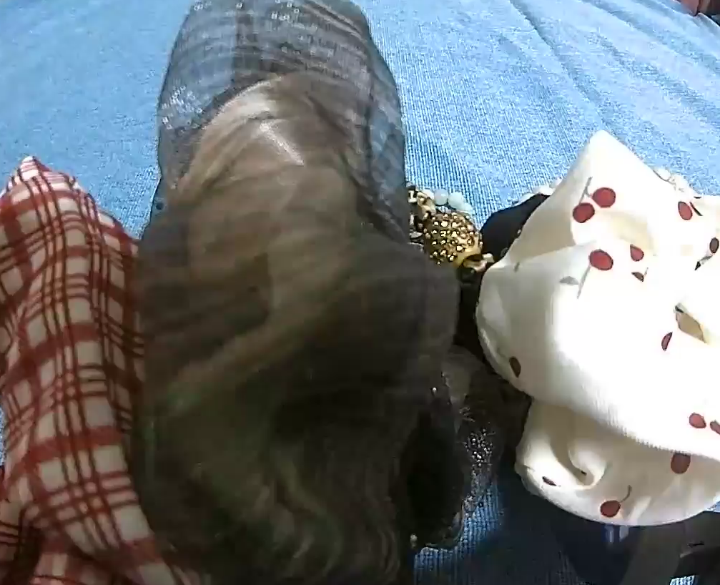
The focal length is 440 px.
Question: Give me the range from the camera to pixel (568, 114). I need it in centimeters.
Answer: ~18.7 cm

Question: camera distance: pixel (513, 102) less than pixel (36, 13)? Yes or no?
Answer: Yes

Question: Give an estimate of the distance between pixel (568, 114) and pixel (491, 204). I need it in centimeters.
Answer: ~9.0 cm

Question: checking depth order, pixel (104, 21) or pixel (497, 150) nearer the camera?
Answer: Pixel (497, 150)

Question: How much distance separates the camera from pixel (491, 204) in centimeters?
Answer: ~14.8 cm

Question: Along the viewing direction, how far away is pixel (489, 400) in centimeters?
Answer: ~9.9 cm

